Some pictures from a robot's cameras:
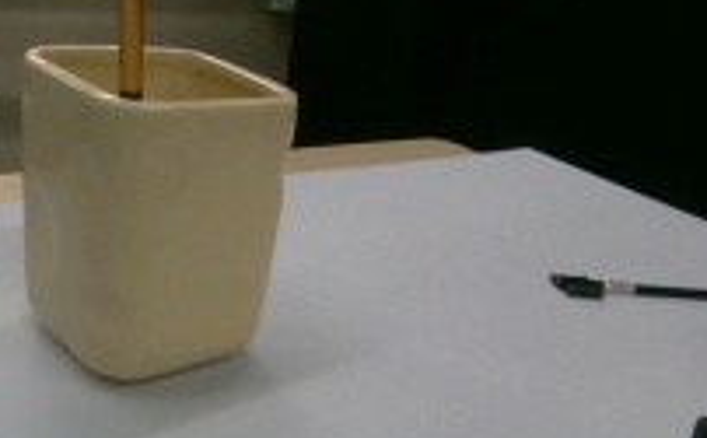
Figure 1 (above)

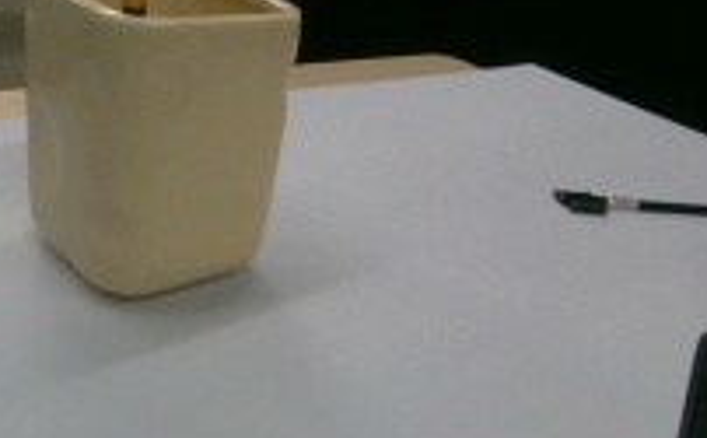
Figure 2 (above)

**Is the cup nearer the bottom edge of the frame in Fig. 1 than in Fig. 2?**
yes

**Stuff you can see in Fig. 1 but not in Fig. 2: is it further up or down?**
up

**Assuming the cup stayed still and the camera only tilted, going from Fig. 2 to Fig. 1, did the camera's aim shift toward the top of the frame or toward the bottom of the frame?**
toward the top of the frame

